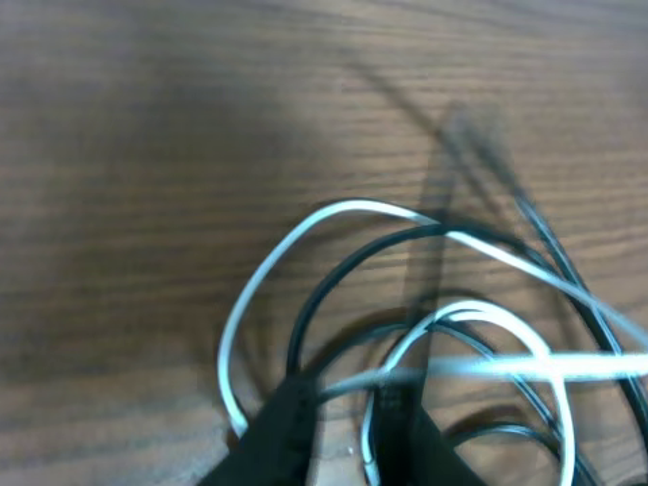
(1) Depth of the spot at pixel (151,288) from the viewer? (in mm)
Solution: It's roughly 141 millimetres from the lens.
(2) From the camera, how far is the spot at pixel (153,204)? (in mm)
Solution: Approximately 145 millimetres.
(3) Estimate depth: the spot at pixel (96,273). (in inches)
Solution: Roughly 5.4 inches.
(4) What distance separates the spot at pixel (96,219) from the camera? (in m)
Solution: It's roughly 0.139 metres from the lens.
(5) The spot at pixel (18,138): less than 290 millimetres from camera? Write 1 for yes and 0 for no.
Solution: 1
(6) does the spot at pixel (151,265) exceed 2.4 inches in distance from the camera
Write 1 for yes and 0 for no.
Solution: 1
